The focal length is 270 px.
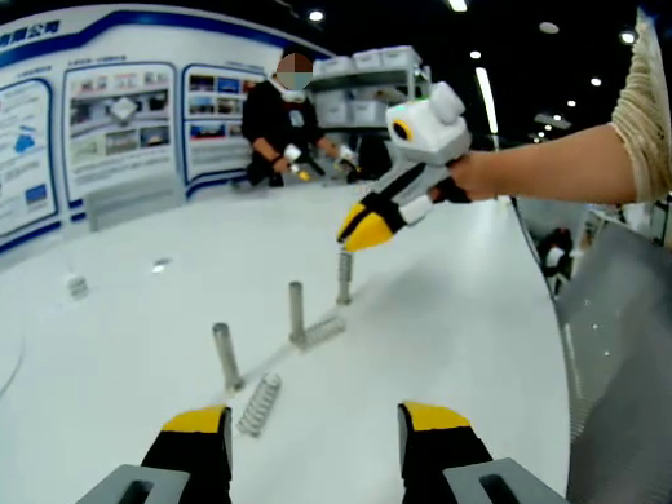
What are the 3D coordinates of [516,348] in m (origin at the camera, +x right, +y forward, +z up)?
(0.193, 0.230, -0.094)

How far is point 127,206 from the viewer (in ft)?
2.620

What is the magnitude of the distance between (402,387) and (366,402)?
1.35 inches

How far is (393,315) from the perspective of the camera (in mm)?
291

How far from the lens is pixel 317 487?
113mm

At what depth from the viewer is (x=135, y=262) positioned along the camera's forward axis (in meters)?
0.417

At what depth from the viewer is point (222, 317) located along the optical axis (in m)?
0.276

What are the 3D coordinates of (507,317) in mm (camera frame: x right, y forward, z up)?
(214, 285, -74)

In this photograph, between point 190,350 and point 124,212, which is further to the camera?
point 124,212

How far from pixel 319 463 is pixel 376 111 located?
271.8 cm

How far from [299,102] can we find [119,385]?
5.334 ft

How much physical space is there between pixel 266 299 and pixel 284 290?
30mm

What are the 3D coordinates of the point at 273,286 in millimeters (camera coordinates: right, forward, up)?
(-82, 350, -44)

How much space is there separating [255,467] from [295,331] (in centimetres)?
13.1

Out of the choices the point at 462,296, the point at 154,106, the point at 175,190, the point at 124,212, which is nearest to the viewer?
the point at 462,296

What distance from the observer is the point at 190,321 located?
263mm

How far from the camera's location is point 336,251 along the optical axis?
48.0cm

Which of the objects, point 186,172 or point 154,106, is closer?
point 154,106

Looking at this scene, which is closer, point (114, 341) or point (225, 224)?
point (114, 341)

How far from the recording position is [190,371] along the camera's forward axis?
193mm

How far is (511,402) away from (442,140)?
0.241 metres

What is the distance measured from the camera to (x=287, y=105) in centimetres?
139.3

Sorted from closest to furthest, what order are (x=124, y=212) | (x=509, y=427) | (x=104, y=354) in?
1. (x=509, y=427)
2. (x=104, y=354)
3. (x=124, y=212)
